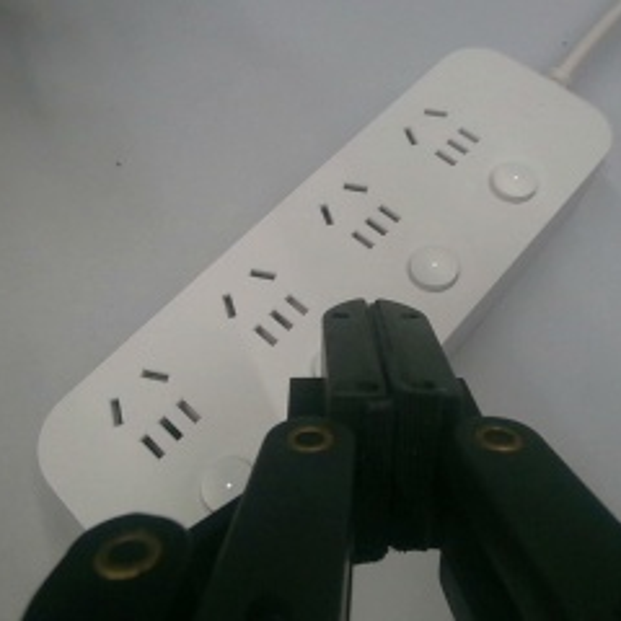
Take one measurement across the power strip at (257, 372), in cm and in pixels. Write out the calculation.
True size ≈ 20.5 cm
Opposite edges: (87, 524), (572, 93)
Size in pixels = √((572 - 87)² + (524 - 93)²) = 649 px
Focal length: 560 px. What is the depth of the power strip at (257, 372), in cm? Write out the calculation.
Depth = focal length × true size / size in pixels = 560 × 20.5 / 649 = 17.7 cm
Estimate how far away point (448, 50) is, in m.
0.25
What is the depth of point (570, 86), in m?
0.24
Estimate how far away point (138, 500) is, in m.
0.14
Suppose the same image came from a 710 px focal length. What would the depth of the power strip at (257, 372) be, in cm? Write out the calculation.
Depth = focal length × true size / size in pixels = 710 × 20.5 / 649 = 22.4 cm
